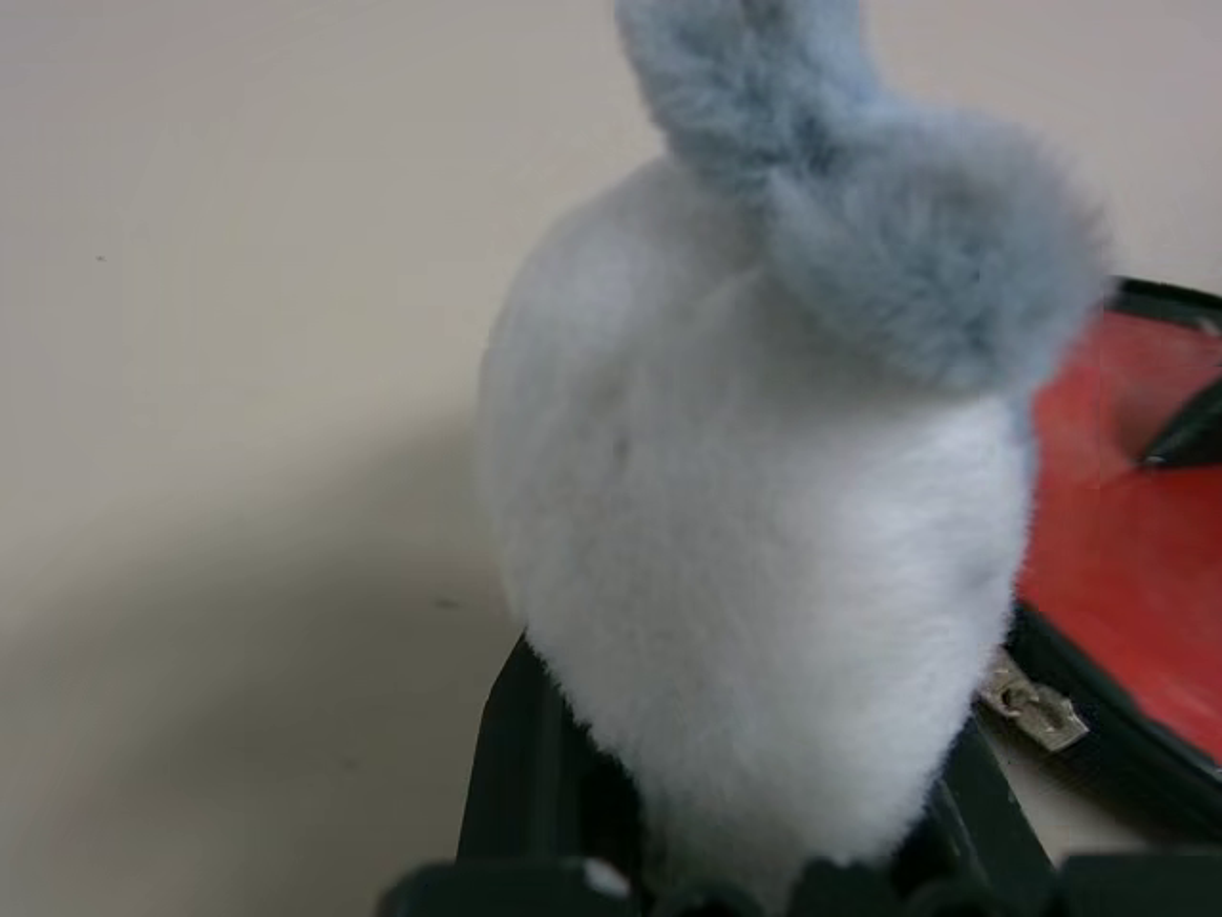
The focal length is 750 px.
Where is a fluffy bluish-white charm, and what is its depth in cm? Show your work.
Position in the image: (762, 575)
Edge pixels: (636, 780), (894, 91)
Span in the image = √((894 − 636)² + (780 − 91)²) = 736 px
Physical span ≈ 5.8 cm
Depth = focal length × physical span ÷ span in the image = 750 × 5.8 ÷ 736 = 5.9 cm
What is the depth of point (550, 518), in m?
0.07
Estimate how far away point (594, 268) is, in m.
0.07
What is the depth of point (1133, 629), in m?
0.13
